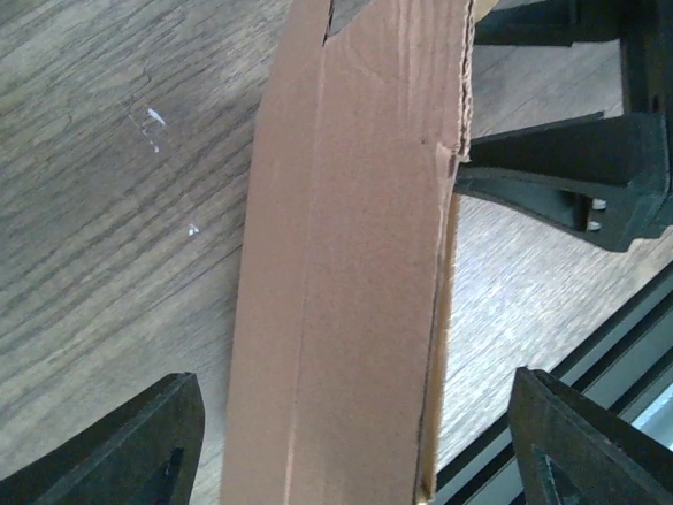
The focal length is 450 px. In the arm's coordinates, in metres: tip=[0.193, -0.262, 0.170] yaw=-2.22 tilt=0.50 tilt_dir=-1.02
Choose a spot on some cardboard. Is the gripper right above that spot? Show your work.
Cardboard: at (364, 125)
Where the gripper would land: (301, 303)
Offset right in the picture ≈ 0.006 m
Offset up in the picture ≈ 0.062 m
Picture right, in the arm's axes = (cos(yaw), sin(yaw)) = (cos(-2.22), sin(-2.22)) = (-0.605, -0.797)
Picture up, in the arm's axes = (-sin(yaw), cos(yaw)) = (0.797, -0.605)
Move = offset right * picture right + offset up * picture up = 0.006 * (-0.605, -0.797) + 0.062 * (0.797, -0.605) = (0.046, -0.042) m
Goal = tip + move = (0.193, -0.262) + (0.046, -0.042) = (0.239, -0.304) m
Distance to move = sqrt(0.046^2 + (-0.042)^2) = 0.062 m
Lined up (within 0.02 m)? 0.062 >= 0.02, so no
